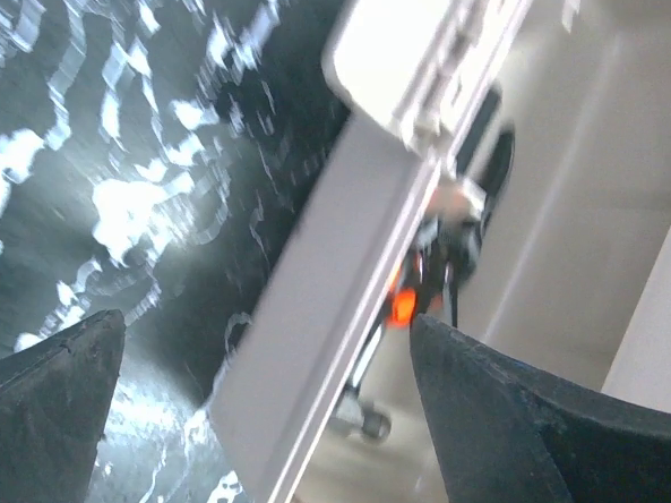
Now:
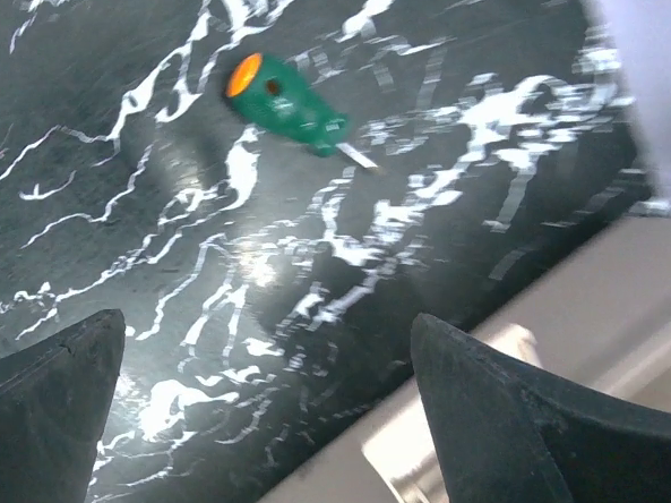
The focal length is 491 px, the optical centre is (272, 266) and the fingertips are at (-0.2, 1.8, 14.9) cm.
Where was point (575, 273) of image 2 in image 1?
out of view
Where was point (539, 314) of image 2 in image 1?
out of view
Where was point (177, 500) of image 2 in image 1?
[185, 325]
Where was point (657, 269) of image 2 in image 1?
out of view
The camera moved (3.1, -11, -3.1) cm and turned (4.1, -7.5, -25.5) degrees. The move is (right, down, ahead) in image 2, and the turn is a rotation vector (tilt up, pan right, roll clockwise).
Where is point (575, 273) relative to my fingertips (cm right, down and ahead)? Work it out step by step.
Same point in image 1: out of view, so can't triangulate
Estimated depth: about 30.5 cm
Right of the camera: about 19.0 cm
Down from the camera: about 0.4 cm
From the fingertips = (right, down, depth) - fingertips = (19.0, 0.4, 30.5) - (-0.2, 1.8, 14.9) = (19.2, -1.4, 15.6) cm
Between the fingers? no
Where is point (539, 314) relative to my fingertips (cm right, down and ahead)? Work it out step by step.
Same point in image 1: out of view, so can't triangulate
Estimated depth: about 29.3 cm
Right of the camera: about 16.1 cm
Down from the camera: about 2.9 cm
From the fingertips = (right, down, depth) - fingertips = (16.1, 2.9, 29.3) - (-0.2, 1.8, 14.9) = (16.3, 1.1, 14.4) cm
Between the fingers? no
